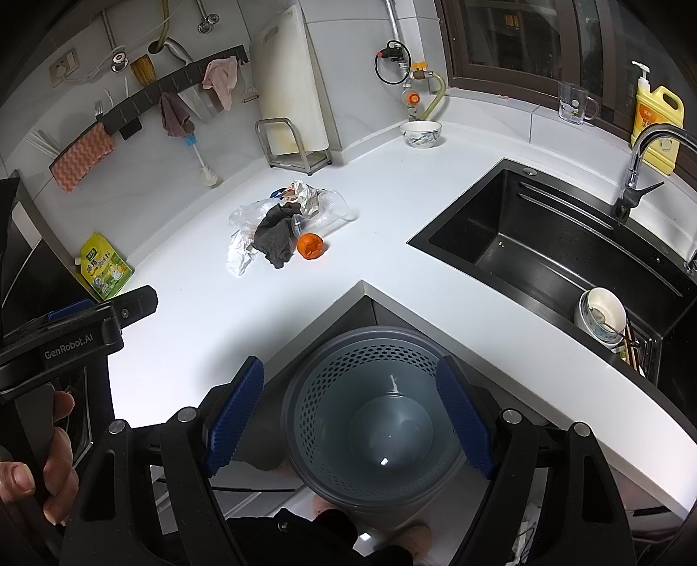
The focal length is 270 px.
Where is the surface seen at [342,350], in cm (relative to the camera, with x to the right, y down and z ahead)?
(-1.2, 8.2, 40.8)

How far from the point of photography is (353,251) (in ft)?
1.368

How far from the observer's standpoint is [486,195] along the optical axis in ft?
1.611

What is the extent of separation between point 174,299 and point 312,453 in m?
0.383

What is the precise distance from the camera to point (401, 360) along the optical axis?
440 millimetres

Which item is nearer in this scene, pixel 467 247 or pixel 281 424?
pixel 281 424

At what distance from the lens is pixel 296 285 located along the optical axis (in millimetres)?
397

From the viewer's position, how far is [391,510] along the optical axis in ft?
0.791

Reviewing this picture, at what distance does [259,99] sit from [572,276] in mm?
974

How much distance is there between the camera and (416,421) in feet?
1.737

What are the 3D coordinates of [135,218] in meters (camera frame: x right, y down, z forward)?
(-0.593, -0.217, 0.541)

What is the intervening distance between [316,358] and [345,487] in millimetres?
198

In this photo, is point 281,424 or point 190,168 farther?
point 190,168

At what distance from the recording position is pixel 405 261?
382mm

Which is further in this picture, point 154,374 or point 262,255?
point 262,255

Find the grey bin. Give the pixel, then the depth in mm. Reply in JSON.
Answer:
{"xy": [375, 418], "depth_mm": 543}

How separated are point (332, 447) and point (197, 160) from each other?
0.789 meters

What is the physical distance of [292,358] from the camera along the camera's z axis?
0.358 m
